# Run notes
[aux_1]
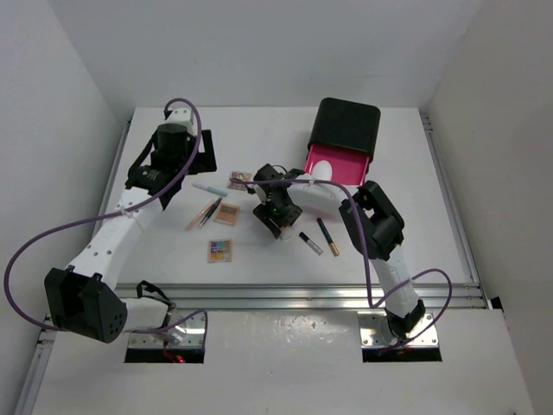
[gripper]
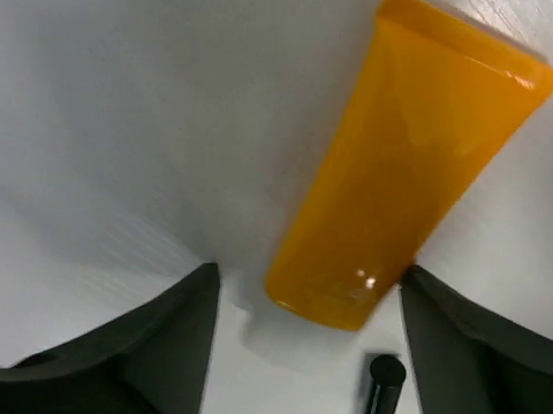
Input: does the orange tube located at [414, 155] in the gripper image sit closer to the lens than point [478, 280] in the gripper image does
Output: Yes
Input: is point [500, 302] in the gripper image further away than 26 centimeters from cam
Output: No
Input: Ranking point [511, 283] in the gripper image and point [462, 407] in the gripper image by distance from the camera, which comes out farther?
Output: Point [511, 283] in the gripper image
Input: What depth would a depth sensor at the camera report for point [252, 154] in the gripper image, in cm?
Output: Approximately 12.7 centimeters
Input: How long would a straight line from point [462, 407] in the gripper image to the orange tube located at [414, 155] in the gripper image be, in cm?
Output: Approximately 5.8 centimeters
